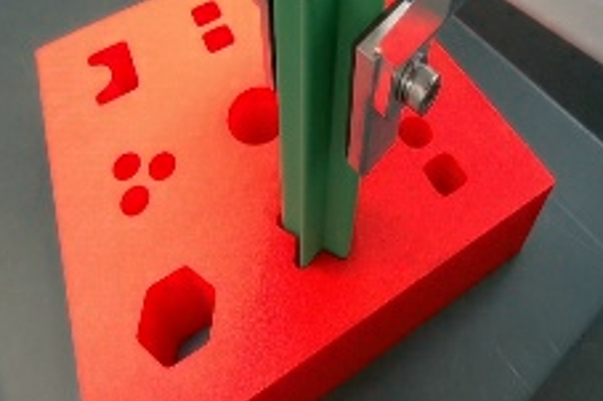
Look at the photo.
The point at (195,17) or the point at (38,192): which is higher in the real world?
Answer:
point at (195,17)
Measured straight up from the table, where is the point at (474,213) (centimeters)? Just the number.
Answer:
5.0
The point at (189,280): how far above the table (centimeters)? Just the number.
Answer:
4.4
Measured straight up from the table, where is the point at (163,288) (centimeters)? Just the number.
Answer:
4.7
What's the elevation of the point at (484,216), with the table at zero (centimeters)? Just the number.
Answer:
5.0
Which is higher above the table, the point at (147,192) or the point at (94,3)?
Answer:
point at (147,192)
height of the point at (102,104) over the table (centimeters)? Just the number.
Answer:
5.1
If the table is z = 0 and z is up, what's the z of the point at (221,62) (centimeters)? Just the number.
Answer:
5.1
